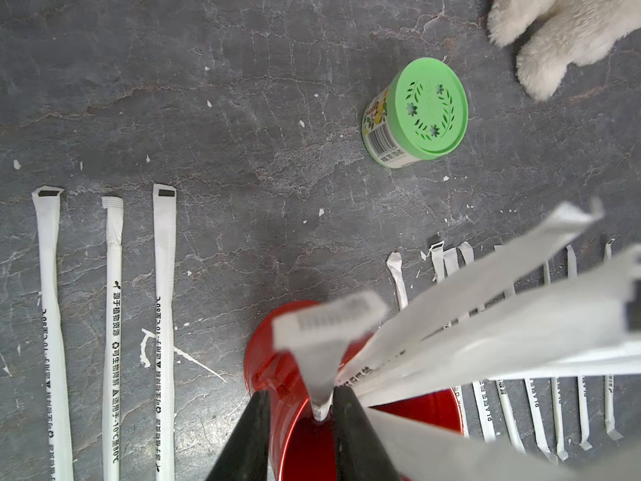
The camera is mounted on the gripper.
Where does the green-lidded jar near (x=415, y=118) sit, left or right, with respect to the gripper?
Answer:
Going by the photo, right.
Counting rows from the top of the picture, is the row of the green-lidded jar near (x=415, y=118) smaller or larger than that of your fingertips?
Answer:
The row number is smaller for the green-lidded jar near (x=415, y=118).
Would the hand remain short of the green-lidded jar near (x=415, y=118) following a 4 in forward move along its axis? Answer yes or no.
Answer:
Yes
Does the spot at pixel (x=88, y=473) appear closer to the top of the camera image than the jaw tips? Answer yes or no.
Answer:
No.
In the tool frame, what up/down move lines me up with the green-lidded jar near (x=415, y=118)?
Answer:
Go 2.8 in up.
